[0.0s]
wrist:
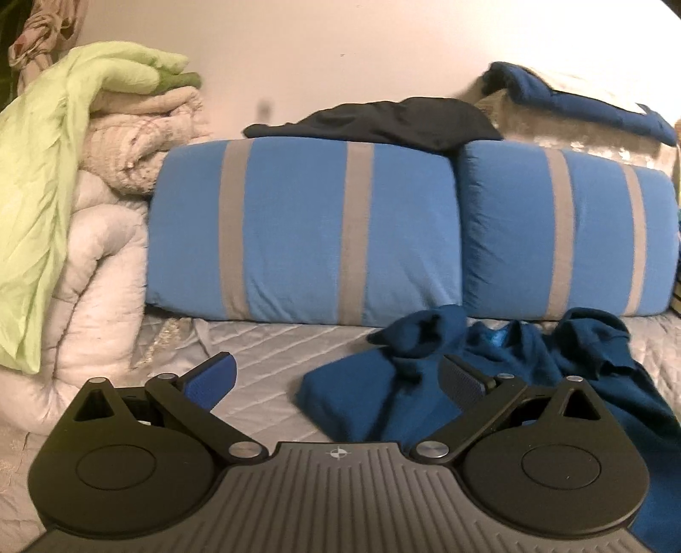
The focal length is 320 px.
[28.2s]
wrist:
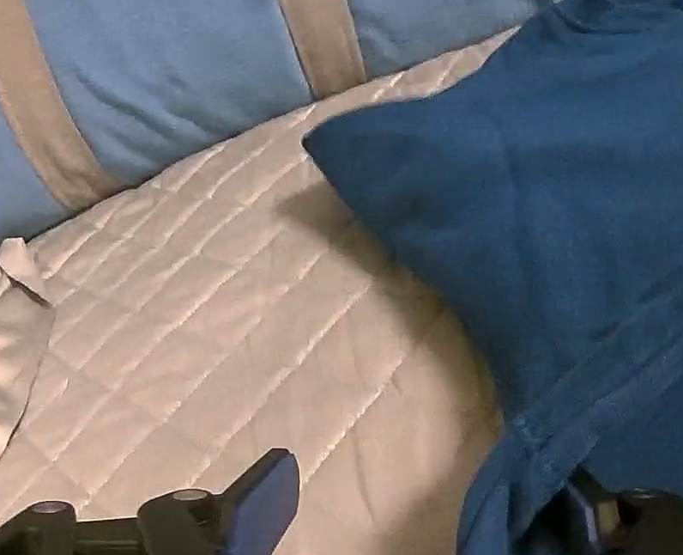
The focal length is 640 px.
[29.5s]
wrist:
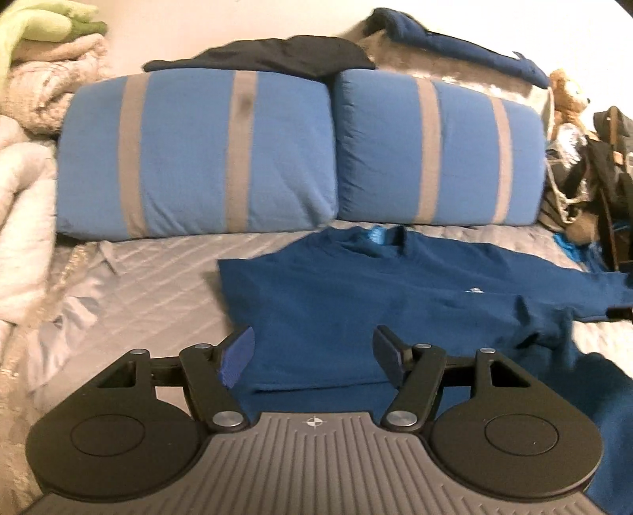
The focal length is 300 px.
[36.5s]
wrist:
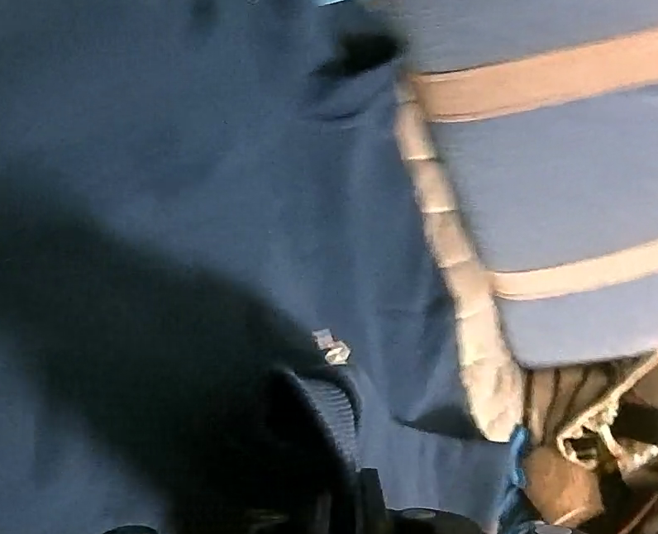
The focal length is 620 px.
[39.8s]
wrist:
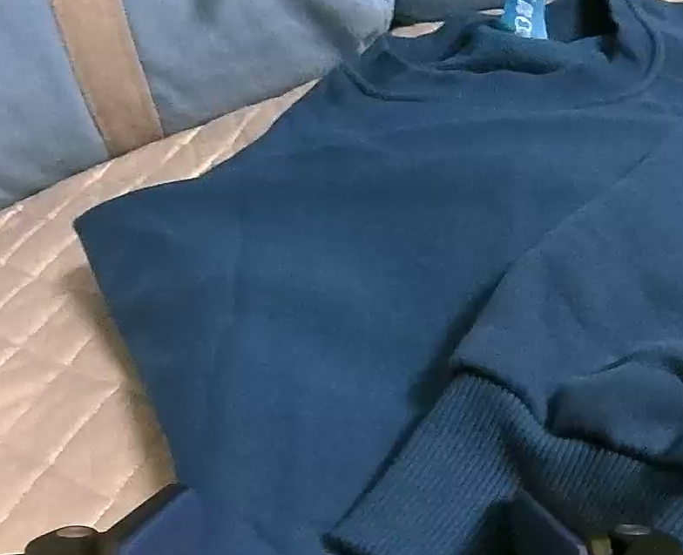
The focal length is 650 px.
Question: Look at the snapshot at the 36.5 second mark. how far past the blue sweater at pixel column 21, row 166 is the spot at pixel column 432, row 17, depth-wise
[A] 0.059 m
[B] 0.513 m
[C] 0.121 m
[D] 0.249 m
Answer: D

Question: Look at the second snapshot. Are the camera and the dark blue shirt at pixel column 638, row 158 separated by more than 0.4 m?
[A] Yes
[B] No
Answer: B

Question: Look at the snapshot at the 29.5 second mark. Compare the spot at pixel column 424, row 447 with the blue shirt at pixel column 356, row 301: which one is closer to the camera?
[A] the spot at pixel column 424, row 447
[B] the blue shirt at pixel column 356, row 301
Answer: A

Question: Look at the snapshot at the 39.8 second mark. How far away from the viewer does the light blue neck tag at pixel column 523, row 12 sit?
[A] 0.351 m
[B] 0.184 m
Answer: A

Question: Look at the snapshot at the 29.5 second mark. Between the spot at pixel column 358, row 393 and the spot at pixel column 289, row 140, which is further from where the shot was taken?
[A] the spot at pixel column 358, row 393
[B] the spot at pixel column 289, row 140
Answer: B

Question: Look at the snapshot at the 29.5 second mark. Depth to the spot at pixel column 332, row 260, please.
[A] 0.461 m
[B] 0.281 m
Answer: A

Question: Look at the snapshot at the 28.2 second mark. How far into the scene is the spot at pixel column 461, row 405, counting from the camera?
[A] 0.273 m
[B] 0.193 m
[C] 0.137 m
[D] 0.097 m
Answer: B

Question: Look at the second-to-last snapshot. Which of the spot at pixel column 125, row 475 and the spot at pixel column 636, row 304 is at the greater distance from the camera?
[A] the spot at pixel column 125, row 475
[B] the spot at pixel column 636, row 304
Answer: B

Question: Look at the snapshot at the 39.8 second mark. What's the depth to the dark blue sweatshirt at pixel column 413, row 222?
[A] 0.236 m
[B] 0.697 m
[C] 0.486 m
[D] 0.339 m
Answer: A

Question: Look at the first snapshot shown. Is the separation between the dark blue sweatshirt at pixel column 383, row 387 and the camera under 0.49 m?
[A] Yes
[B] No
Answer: A

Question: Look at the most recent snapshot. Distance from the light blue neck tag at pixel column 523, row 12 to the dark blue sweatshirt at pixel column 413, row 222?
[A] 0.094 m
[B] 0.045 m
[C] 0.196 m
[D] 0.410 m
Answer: C

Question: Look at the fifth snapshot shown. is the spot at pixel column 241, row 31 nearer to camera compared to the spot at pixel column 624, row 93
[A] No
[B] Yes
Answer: A

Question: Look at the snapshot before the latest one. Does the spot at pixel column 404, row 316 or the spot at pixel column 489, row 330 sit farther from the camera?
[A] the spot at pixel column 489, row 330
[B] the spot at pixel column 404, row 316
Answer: A

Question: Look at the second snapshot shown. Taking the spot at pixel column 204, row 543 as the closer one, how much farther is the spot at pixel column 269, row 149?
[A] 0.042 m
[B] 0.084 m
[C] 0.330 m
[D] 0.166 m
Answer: C

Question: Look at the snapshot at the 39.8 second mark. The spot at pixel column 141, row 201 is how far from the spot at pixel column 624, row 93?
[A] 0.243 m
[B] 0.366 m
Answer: A

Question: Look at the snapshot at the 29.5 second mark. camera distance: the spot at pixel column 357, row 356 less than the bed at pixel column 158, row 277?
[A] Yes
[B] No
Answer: A

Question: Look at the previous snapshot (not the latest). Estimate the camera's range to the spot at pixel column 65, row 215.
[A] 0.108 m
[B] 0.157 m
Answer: B

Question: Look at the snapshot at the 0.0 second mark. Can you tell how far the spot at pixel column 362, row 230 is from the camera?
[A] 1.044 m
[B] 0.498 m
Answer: B

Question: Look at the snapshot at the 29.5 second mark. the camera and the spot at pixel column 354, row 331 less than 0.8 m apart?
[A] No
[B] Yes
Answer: B

